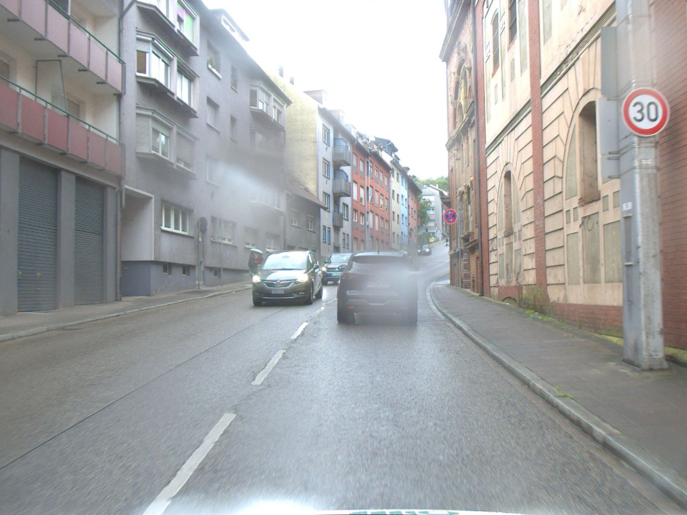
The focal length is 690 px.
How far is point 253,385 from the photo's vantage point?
8.13 meters

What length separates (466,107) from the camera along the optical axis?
27970 mm

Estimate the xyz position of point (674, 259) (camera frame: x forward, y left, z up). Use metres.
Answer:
(9.01, -4.38, -0.03)

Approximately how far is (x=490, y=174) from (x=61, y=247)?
13.2m

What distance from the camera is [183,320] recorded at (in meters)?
17.2

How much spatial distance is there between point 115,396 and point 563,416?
15.6 ft

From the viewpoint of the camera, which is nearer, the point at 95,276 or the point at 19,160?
the point at 19,160

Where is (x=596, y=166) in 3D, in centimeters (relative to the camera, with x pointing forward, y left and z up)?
(1283, -475, 162)

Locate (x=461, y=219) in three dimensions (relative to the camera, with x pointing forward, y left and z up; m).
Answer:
(28.20, -4.83, 1.48)

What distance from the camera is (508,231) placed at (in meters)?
19.6

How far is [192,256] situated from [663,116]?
25.9 meters

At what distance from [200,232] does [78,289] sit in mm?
11608

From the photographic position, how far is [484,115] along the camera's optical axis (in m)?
22.4

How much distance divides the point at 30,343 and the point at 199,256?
1913cm

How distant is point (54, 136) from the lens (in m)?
19.4

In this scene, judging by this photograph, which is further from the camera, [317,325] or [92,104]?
[92,104]

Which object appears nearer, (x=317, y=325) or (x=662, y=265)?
(x=662, y=265)

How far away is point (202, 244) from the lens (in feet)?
108

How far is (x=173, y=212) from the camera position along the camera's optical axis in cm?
3031

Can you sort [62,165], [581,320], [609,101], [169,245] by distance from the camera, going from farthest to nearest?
[169,245] > [62,165] > [581,320] > [609,101]

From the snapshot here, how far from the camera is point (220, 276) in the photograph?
36.5m

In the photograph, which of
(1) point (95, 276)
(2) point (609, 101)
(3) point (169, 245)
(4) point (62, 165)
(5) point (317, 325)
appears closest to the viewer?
(2) point (609, 101)

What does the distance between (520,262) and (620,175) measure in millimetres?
9285
